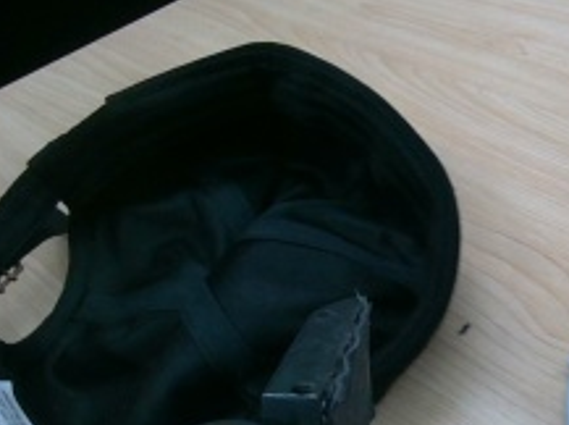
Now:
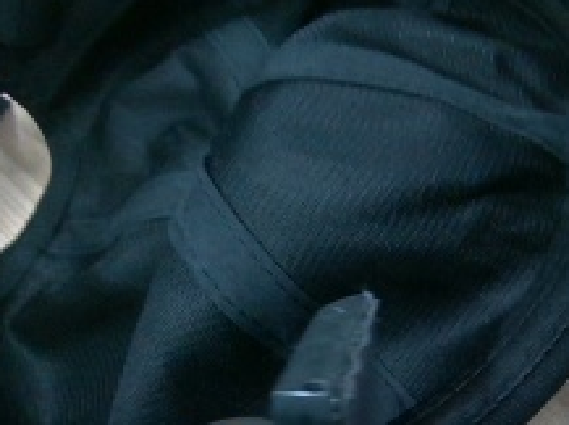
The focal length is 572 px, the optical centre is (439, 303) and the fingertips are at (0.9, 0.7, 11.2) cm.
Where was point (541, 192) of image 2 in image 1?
[402, 309]
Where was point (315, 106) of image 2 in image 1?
[274, 254]
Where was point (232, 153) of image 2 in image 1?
[222, 276]
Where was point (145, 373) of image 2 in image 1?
[151, 406]
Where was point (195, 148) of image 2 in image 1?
[192, 264]
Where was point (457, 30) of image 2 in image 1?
[360, 218]
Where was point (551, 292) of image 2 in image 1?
[404, 360]
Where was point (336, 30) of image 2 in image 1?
[290, 212]
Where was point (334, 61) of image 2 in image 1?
[286, 230]
